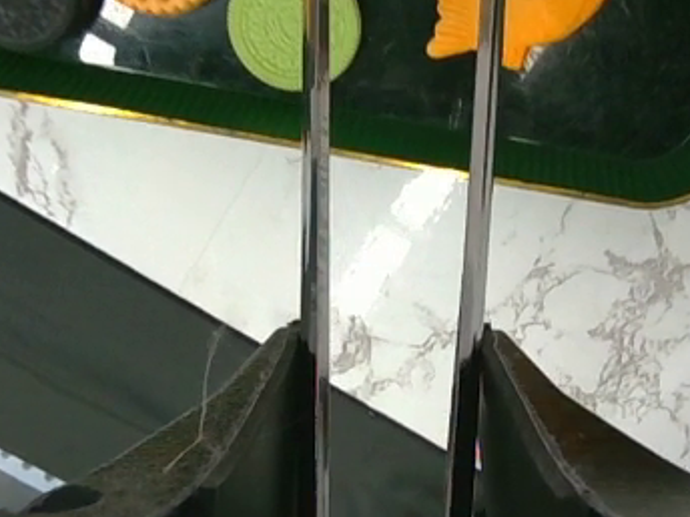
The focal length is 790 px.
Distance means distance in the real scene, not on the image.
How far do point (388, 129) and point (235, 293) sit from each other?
0.096 metres

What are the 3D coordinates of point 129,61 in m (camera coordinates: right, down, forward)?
(-0.076, -0.070, 0.280)

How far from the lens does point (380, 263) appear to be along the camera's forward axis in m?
0.305

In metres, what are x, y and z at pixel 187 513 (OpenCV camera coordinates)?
(-0.013, 0.022, 0.068)

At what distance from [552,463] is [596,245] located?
0.221 m

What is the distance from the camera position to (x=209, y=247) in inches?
12.26

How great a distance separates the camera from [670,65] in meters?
0.254

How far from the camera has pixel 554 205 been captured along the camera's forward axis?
0.285 m

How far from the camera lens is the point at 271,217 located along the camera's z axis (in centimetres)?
30.2

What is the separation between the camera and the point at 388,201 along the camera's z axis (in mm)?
293

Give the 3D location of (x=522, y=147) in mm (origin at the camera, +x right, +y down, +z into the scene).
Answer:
(63, -39, 271)

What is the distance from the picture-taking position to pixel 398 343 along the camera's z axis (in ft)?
1.048

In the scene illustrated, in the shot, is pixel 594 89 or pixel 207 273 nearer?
pixel 594 89

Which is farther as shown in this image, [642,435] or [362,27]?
[642,435]

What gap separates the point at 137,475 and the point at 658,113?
0.763ft

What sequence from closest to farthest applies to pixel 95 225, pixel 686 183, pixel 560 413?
pixel 560 413 < pixel 686 183 < pixel 95 225

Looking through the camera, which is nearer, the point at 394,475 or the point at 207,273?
the point at 207,273

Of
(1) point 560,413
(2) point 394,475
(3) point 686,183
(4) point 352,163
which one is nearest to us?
(1) point 560,413

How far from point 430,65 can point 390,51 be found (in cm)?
1.4

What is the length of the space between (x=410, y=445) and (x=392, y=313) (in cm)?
6.5

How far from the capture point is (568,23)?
236 mm

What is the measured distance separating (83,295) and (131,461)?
252 millimetres

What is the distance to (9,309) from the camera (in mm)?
333
